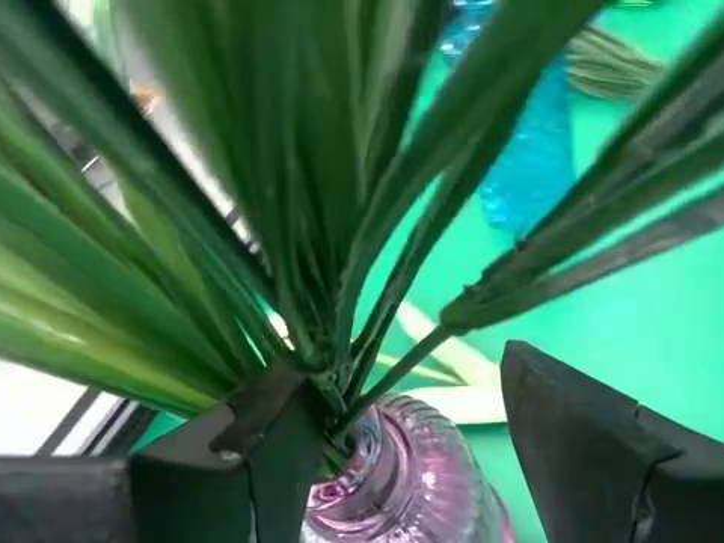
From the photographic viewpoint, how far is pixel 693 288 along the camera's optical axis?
22.6 cm

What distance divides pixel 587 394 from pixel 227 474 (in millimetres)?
56

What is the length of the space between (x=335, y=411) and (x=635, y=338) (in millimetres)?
180

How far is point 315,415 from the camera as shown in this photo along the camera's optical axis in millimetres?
86

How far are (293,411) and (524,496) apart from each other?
0.550ft

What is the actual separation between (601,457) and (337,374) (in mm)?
50

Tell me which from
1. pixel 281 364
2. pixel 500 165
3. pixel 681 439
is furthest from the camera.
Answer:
pixel 500 165

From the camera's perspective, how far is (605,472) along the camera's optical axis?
6.5cm

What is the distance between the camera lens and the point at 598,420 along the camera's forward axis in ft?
0.221

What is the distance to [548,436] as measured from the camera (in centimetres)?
8.2

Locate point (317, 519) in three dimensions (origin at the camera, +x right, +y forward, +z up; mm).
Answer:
(-10, 114, -59)

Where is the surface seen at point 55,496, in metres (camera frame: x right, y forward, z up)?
(-0.022, 0.035, -0.016)

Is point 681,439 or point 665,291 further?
point 665,291

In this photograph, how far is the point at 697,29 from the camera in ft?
1.069

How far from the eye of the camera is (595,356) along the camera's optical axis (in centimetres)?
22.5

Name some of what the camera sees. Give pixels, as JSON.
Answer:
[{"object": "purple vase", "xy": [409, 459]}]

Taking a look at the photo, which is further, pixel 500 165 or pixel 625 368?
pixel 500 165

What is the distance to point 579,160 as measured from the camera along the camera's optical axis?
0.973 ft
